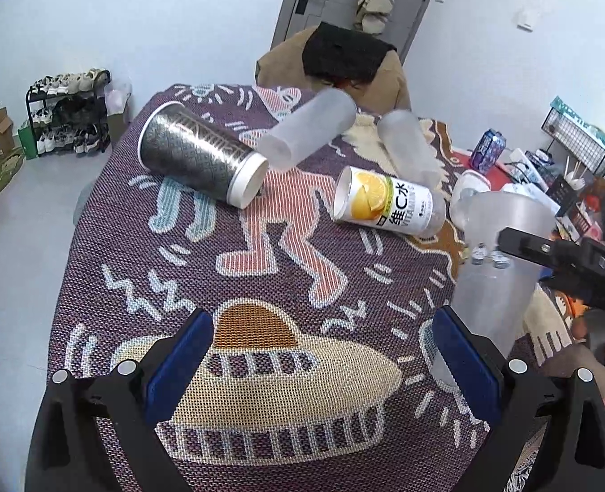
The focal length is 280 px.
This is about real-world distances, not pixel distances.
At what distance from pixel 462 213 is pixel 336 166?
0.666 ft

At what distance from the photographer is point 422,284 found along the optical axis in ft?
0.94

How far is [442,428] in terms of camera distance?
18.2 centimetres

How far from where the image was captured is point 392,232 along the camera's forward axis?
0.33 metres

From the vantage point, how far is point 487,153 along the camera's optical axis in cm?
52.8

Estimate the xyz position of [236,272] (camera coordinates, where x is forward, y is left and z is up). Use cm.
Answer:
(24.5, 6.0, -2.4)

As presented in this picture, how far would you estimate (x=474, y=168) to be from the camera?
572 mm

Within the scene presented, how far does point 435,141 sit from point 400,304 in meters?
0.47

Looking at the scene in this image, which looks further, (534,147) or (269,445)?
(534,147)

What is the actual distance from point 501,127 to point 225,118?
1154mm

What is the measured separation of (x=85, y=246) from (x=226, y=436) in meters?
0.20

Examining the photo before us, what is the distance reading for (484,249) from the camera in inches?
6.74

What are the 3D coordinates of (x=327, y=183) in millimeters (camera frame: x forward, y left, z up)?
(364, -33, 83)

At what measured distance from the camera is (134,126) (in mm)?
321

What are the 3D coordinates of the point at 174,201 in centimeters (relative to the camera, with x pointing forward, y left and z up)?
(27.9, 14.2, 4.7)

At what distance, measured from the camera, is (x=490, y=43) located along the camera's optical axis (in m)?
0.82

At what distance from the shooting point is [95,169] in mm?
1262

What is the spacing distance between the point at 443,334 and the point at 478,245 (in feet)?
0.38

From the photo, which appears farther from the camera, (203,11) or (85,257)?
(203,11)

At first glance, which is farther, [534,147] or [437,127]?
[534,147]

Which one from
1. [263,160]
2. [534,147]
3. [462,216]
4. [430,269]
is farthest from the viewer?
[534,147]

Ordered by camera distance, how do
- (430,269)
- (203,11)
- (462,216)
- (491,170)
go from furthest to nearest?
(203,11) → (491,170) → (462,216) → (430,269)

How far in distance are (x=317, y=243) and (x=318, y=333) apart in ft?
0.34
